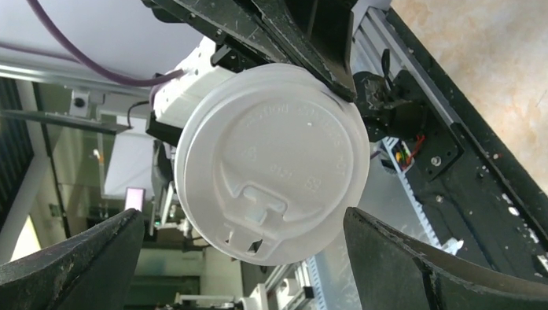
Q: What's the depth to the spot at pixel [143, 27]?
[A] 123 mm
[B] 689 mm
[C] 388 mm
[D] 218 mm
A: [B] 689 mm
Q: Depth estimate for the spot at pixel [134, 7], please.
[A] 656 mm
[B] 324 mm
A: [A] 656 mm
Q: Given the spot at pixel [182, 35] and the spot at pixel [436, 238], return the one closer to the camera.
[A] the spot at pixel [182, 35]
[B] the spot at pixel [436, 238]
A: [B] the spot at pixel [436, 238]
